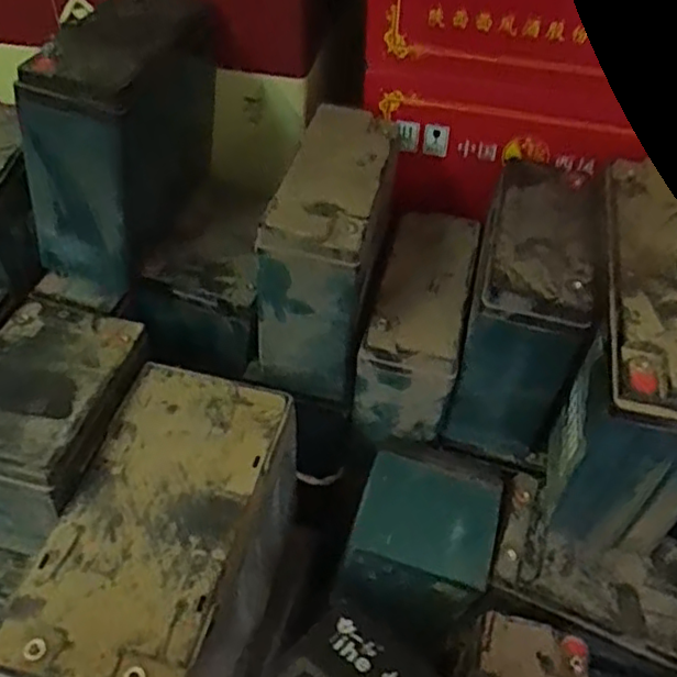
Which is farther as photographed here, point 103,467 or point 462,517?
point 462,517

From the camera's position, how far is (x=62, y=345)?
1.645 ft

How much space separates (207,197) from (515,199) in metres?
0.285

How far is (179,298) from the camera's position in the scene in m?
0.560

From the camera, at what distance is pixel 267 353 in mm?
551

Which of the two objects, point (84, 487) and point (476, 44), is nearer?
point (84, 487)

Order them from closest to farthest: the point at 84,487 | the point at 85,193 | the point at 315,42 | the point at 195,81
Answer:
the point at 84,487, the point at 85,193, the point at 195,81, the point at 315,42

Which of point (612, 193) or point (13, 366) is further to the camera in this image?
point (612, 193)

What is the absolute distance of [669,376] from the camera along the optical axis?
40.0cm

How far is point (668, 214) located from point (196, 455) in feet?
1.224

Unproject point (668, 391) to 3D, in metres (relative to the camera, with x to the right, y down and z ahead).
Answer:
(0.189, 0.030, 0.396)

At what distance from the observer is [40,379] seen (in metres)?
0.476

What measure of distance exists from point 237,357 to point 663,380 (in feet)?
1.107

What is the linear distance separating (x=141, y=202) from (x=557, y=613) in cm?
41.9

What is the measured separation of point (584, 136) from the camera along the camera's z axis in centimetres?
58.2

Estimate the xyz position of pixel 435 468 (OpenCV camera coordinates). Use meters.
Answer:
(0.074, 0.098, 0.524)

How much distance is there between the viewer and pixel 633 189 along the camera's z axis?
52.6 cm

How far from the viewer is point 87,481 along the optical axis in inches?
17.86

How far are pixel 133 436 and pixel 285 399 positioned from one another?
108mm

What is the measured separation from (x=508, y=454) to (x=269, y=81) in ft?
1.227

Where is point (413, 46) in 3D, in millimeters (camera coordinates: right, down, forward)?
(61, -238, 564)

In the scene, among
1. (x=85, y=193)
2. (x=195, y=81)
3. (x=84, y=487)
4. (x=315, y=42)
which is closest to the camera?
(x=84, y=487)

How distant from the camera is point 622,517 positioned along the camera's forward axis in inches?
18.60
